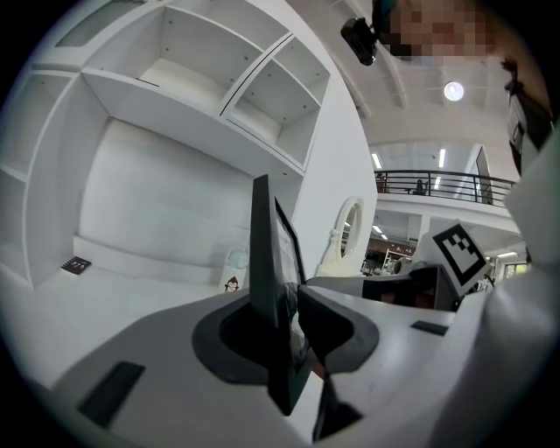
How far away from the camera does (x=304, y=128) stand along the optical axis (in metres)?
0.445

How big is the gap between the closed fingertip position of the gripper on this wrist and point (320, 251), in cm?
92.8

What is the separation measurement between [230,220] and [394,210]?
3919 mm

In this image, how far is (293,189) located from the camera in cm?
42.5

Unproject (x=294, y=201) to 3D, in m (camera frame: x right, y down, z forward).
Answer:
(0.038, -0.066, 0.408)

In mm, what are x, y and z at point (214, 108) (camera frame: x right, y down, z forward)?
(-146, -248, 213)

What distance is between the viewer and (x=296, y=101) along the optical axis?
1.349 feet

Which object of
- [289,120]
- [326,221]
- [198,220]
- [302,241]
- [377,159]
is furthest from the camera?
[377,159]

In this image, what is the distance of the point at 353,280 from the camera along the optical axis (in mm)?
102

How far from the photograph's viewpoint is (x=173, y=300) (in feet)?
0.976

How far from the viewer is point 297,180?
1.380 ft

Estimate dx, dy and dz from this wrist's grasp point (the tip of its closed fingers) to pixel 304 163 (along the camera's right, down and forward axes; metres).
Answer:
(0.061, -0.243, 0.285)

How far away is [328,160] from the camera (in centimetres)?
86.5

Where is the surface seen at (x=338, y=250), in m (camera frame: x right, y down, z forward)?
(0.470, 0.237, 1.050)

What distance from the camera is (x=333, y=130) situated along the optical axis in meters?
0.864

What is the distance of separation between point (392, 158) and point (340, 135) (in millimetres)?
4647

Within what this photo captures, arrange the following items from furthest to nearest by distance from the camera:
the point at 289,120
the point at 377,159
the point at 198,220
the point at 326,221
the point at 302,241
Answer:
the point at 377,159 → the point at 326,221 → the point at 302,241 → the point at 289,120 → the point at 198,220

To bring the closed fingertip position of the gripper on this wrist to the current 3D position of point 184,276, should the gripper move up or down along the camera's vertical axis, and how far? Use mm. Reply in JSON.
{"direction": "down", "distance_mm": 149}

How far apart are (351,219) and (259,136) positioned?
1.356 m

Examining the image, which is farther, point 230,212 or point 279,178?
point 230,212

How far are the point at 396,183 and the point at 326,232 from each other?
12.519 feet

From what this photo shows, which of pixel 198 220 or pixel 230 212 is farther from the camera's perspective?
pixel 230 212

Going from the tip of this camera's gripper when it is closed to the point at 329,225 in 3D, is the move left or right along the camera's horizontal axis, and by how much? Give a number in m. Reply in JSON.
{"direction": "right", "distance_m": 0.359}

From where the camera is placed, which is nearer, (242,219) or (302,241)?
(242,219)

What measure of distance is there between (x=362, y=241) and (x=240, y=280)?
5.361 feet

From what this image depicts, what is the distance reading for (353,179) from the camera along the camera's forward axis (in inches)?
46.63

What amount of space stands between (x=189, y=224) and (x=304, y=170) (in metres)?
0.454
